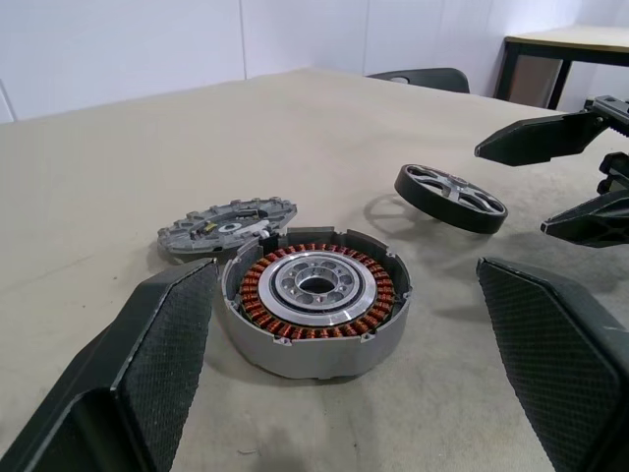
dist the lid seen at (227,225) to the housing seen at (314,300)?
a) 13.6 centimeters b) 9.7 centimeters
b
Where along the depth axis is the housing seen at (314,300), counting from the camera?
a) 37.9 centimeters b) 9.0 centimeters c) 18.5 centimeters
c
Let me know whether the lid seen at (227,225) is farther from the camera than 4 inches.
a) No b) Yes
b
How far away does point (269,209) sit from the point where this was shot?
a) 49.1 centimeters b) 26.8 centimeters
b
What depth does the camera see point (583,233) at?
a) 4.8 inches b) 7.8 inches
b
